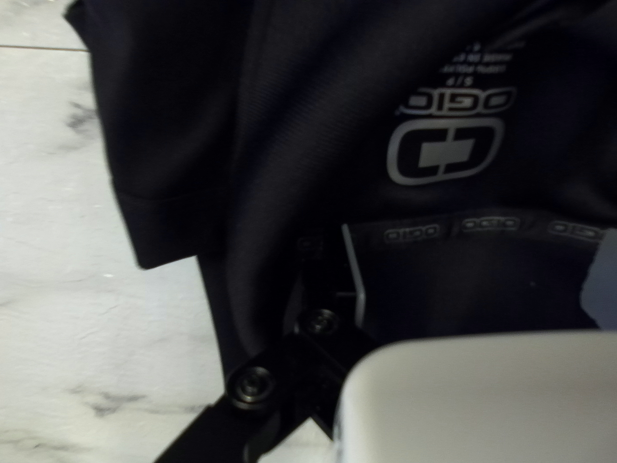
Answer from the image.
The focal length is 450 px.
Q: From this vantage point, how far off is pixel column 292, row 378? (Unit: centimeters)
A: I'd say 9.7 cm.
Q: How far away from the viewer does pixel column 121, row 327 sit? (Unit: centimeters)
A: Around 23.9 cm.
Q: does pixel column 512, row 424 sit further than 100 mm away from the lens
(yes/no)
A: No.
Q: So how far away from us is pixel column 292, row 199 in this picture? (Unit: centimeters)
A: I'd say 12.9 cm.
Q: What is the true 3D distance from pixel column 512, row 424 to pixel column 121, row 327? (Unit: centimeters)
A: Around 21.8 cm.
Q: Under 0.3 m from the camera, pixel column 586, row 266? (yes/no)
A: Yes.
